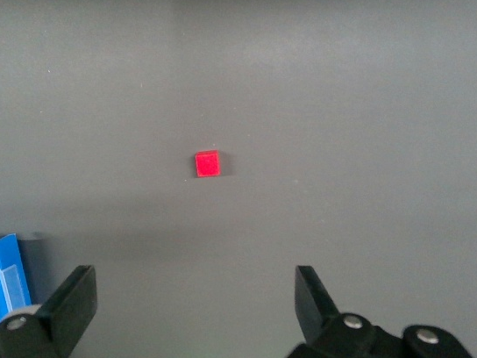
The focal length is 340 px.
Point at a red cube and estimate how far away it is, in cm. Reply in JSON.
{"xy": [207, 163], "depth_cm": 55.1}
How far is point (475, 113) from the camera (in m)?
0.556
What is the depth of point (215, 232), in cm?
60.4
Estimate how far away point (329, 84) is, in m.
0.556
